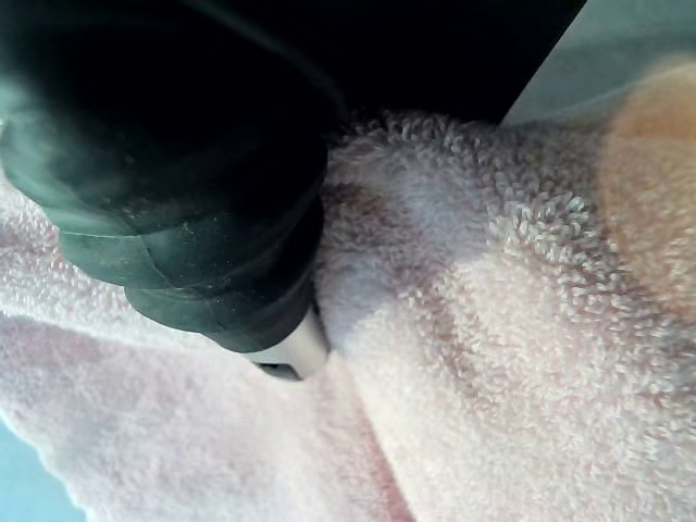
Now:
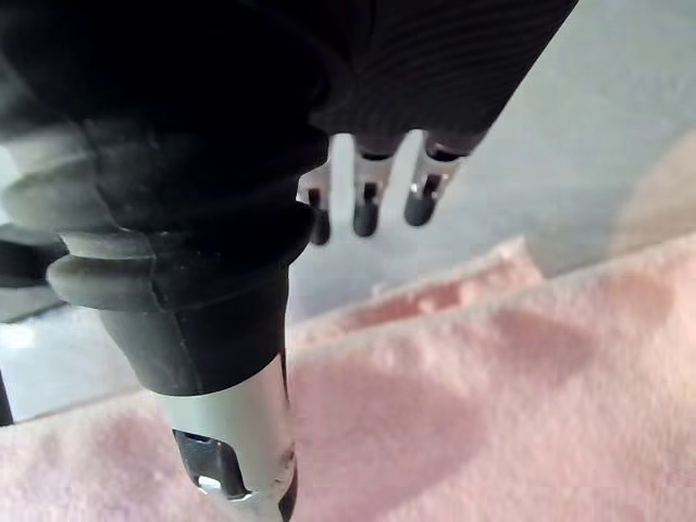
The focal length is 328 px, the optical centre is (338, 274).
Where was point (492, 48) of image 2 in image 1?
on the gripper
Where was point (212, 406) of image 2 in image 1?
moved
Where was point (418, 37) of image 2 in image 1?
on the gripper
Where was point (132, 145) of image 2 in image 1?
on the gripper
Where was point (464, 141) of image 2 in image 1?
out of view
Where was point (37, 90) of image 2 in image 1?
on the gripper
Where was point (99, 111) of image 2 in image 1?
on the gripper
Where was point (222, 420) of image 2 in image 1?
moved
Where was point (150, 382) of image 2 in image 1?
on the gripper
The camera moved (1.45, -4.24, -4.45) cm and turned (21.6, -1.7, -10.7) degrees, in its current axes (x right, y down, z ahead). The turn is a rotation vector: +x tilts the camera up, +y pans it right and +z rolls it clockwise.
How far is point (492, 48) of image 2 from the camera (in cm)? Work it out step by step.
In image 1: it moves with the camera, so can't triangulate
Estimated depth ~ 7.0 cm
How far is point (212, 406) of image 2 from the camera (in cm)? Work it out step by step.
In image 1: it moved, so can't triangulate
Estimated depth ~ 6.8 cm
